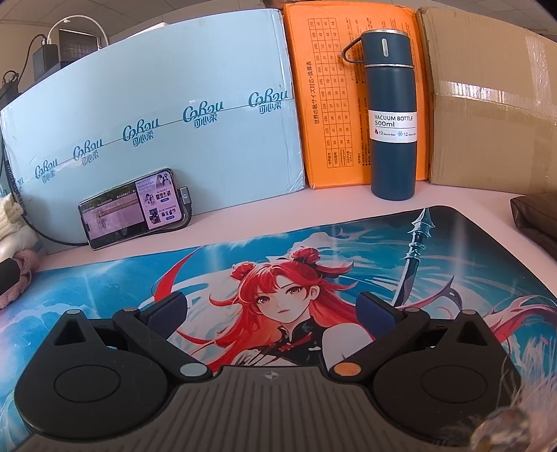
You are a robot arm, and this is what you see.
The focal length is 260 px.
depth from camera for the desk mat seen at (216, 268)
Answer in centimeters. Answer in a sentence.
In camera coordinates, the desk mat seen at (216, 268) has a depth of 24.6 centimeters.
Give the 3D distance separating the spot at (95, 185) and the spot at (163, 343). Answer in centimeters. Answer in a sentence.
The distance from the spot at (95, 185) to the spot at (163, 343) is 34.4 centimeters.
I'd like to know how much farther the spot at (120, 105) is than the spot at (89, 314) from where the camera is. Answer in centimeters. Answer in a sentence.
Relative to the camera, the spot at (120, 105) is deeper than the spot at (89, 314) by 7.6 centimeters.
Ranking the spot at (163, 343) and the spot at (215, 333) by distance from the camera, which comes out farther? Answer in a sentence.
Checking the spot at (163, 343) against the spot at (215, 333), the farther from the camera turns out to be the spot at (215, 333).
From the camera, how far is the spot at (409, 225) in centimeters? Answer in a sentence.
Measured from the camera, the spot at (409, 225) is 26.3 centimeters away.
Work out how far the desk mat seen at (216, 268) is from the spot at (120, 266). Answer in centimeters. Answer in a sentence.
Between the desk mat seen at (216, 268) and the spot at (120, 266), the distance is 12.9 centimeters.
